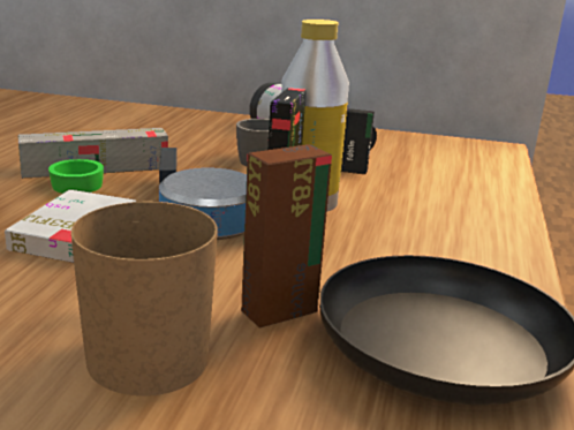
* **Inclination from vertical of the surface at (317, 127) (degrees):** 0 degrees
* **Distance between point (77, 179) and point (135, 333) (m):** 0.310 m
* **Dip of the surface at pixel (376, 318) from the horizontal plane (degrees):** 0 degrees
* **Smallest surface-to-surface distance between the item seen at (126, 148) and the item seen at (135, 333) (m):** 0.252 m
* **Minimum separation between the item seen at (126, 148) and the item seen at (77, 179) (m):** 0.006 m
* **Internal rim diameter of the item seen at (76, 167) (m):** 0.041 m
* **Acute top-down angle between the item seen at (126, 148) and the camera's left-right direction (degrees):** 20 degrees
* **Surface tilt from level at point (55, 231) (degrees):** 0 degrees
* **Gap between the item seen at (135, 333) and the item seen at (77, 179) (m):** 0.198 m
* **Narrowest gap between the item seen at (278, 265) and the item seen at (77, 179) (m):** 0.249 m
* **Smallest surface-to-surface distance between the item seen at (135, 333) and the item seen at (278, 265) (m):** 0.036 m
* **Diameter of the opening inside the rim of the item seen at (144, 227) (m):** 0.076 m
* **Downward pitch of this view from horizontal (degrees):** 22 degrees
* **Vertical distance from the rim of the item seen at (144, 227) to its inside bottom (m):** 0.077 m
